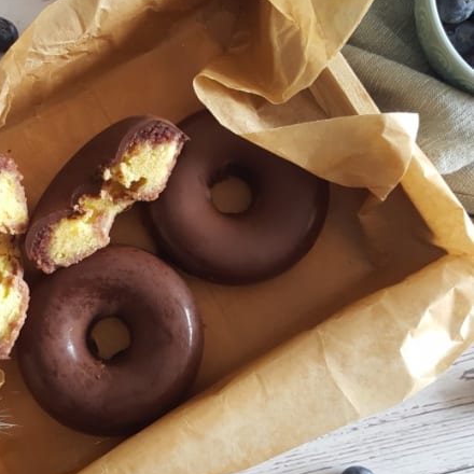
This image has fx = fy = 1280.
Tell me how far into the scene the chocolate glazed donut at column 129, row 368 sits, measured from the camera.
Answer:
47.7 cm
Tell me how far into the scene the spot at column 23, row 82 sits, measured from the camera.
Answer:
48.0 cm
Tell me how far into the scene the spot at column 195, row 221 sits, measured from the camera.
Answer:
48.3 cm
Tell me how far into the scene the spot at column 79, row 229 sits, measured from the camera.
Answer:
47.7 cm
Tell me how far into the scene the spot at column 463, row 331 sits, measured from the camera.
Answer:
45.2 cm
